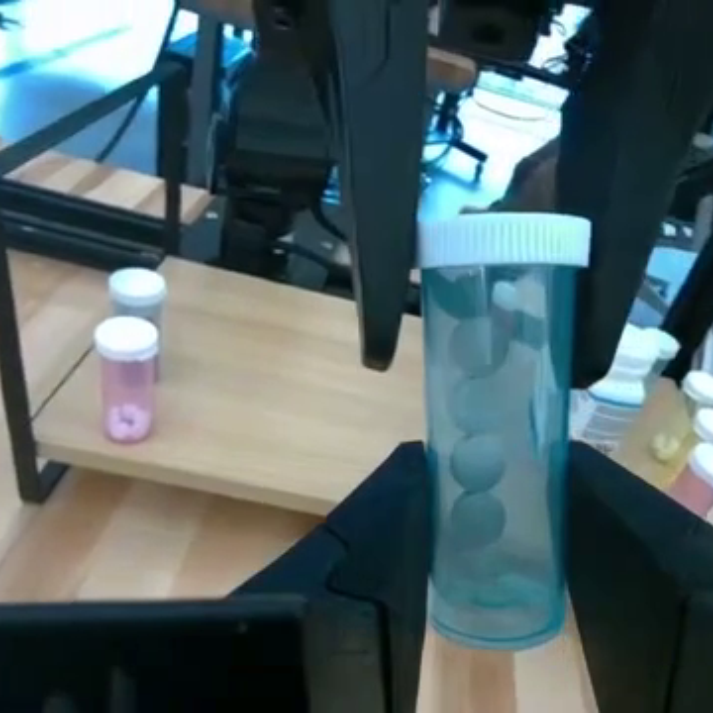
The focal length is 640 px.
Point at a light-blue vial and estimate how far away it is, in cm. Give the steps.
Location: (498, 258)
Edge pixels: (504, 214), (504, 648)
Apparent size = 648 - 214 = 434 px
Actual size ≈ 6.1 cm
Depth = focal length × actual size / apparent size = 640 × 6.1 / 434 = 9.0 cm
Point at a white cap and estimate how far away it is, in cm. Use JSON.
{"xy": [125, 337], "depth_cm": 28.9}
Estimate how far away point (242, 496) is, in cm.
32.3
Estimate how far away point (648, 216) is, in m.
0.097
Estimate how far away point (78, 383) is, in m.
0.340
